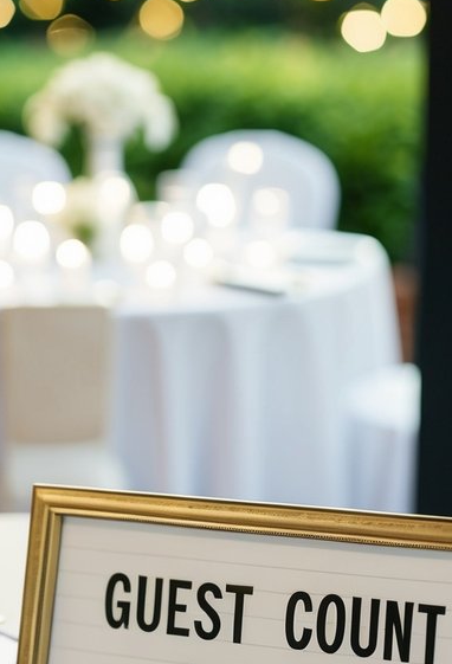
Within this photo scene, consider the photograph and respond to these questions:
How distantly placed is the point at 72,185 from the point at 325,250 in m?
0.67

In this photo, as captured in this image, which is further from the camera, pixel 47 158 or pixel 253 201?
pixel 47 158

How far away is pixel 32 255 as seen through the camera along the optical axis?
326 cm

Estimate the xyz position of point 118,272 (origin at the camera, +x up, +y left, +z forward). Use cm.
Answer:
(14, 26, 341)

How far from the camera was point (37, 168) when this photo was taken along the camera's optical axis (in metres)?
4.44

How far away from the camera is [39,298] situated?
10.1 feet

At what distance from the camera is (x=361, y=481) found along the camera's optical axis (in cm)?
331

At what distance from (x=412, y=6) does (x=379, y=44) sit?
0.34m

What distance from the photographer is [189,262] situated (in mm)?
3264

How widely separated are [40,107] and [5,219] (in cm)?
51

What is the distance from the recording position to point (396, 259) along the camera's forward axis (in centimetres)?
635

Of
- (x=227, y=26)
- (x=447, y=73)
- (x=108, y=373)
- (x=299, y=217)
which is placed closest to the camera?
(x=447, y=73)

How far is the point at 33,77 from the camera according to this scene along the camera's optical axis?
7.32 meters

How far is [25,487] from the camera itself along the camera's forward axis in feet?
9.56

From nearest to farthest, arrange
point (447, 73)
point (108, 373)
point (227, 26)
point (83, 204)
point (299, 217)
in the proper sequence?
1. point (447, 73)
2. point (108, 373)
3. point (83, 204)
4. point (299, 217)
5. point (227, 26)

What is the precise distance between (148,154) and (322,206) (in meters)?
2.36

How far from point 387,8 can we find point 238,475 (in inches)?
268

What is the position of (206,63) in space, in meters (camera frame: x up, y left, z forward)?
(1.33, 0.10, 7.00)

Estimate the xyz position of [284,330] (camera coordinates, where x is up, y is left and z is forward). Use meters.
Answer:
(0.00, -0.12, 3.03)

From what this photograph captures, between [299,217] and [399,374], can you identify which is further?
[299,217]

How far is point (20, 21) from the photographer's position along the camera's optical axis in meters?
10.4

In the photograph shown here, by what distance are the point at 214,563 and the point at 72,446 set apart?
2.12m

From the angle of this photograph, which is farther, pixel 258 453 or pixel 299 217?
pixel 299 217
